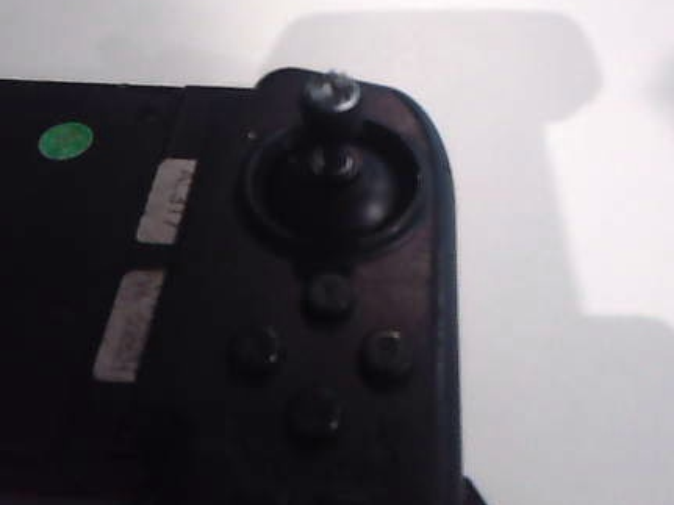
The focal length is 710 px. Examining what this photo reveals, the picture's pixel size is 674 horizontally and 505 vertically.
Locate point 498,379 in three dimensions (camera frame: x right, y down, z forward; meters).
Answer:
(0.033, 0.026, 0.144)

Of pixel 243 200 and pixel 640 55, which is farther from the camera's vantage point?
pixel 640 55

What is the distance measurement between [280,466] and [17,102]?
0.323 ft

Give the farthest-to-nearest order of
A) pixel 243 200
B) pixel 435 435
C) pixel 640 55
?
pixel 640 55 > pixel 243 200 > pixel 435 435

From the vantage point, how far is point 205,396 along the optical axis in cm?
10.0

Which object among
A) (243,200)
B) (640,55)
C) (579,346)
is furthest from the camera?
(640,55)

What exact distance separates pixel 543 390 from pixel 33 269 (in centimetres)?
9.8

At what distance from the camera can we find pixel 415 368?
99 millimetres

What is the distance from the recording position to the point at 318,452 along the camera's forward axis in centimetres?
9.4

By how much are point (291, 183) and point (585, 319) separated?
2.88 inches

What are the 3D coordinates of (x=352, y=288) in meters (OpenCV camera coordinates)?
(0.002, 0.005, 0.107)

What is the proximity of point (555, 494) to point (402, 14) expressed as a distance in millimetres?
128

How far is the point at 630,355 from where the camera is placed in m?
0.146

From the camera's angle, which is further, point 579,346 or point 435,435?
point 579,346

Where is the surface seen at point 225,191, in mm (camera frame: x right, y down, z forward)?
(-18, -10, 119)

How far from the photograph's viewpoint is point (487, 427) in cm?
14.0

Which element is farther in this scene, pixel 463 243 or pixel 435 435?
pixel 463 243

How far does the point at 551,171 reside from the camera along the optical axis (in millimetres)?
168

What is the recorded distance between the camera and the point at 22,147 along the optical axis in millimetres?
141

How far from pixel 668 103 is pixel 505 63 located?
42 mm

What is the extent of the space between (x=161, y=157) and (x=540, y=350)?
0.281 ft

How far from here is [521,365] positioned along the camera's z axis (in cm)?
14.6

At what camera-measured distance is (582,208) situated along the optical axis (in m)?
0.162
